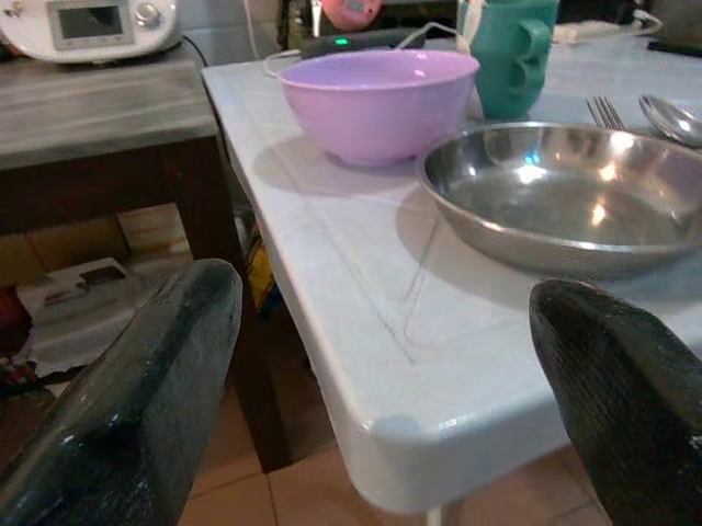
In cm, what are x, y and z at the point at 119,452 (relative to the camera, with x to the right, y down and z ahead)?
(-2.9, 2.3, 5.5)

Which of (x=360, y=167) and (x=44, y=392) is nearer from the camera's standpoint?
(x=360, y=167)

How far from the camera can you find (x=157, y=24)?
70.3cm

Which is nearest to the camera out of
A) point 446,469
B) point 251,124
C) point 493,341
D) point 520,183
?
point 446,469

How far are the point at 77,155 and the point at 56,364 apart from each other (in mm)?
558

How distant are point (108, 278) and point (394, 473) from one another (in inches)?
37.20

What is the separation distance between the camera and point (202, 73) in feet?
2.168

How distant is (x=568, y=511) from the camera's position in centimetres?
79.2

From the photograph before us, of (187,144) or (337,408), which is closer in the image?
(337,408)

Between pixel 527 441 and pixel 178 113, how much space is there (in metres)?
0.455

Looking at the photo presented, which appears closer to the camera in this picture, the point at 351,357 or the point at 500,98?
the point at 351,357

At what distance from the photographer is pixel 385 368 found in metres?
0.163

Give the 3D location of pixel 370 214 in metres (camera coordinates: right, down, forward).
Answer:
(0.009, -0.028, 0.263)

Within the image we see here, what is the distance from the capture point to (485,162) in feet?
0.920

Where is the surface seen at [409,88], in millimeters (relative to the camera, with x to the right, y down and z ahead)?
(31, -99, 253)

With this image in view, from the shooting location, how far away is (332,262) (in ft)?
0.734

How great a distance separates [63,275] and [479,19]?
2.990 ft

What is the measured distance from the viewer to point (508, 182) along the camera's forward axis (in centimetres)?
27.6

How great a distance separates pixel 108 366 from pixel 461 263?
17.8 centimetres

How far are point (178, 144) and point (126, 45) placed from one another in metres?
0.370

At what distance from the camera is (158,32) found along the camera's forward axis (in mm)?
701

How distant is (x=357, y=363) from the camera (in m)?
0.166

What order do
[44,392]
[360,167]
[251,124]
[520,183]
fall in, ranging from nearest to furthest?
[520,183]
[360,167]
[251,124]
[44,392]
